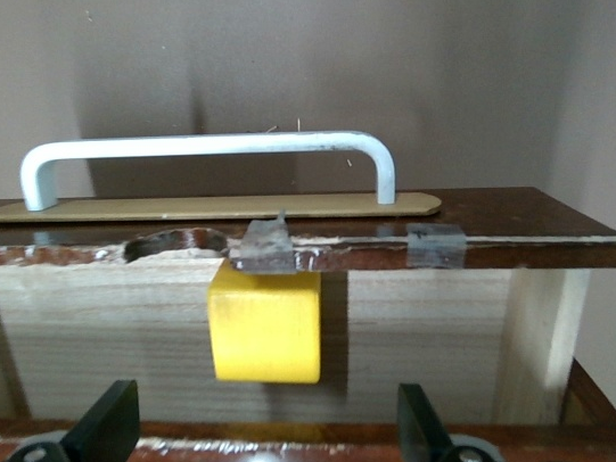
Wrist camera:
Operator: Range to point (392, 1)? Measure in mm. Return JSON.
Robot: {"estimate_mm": 298}
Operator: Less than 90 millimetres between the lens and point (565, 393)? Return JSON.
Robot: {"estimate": false}
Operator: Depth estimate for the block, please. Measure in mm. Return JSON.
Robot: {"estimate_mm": 192}
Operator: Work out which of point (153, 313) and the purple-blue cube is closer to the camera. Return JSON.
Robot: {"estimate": null}
